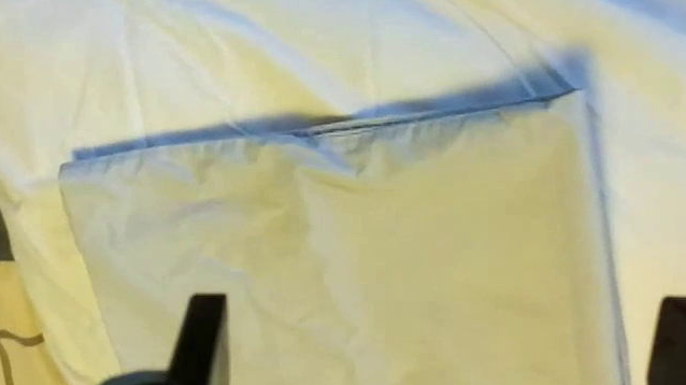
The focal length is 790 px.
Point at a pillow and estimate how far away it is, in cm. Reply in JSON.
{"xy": [394, 237], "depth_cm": 50.0}
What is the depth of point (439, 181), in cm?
47.1
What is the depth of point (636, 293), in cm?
48.1
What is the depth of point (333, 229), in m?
0.511
